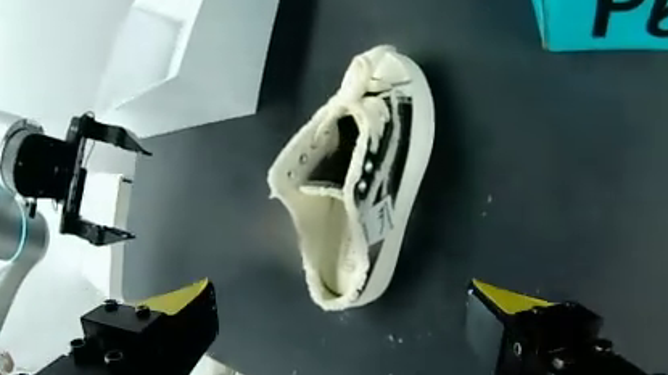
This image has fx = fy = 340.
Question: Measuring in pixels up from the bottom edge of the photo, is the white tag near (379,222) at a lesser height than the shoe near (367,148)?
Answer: Yes.

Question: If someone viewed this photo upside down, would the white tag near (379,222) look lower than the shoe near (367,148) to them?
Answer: No.

